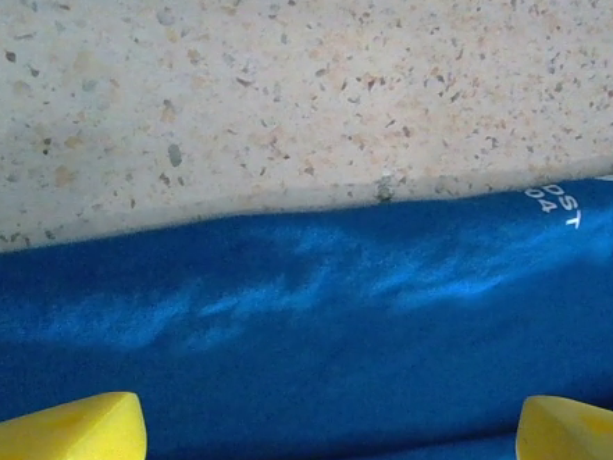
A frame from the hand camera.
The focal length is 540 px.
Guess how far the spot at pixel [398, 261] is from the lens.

6.2 in

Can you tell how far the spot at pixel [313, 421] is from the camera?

6.2 in

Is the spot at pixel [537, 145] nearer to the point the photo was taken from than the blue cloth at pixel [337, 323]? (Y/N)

N

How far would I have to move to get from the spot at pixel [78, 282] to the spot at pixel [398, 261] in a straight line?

3.3 in

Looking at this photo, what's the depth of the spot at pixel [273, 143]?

5.8 in

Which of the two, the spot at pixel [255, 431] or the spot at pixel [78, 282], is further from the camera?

the spot at pixel [255, 431]

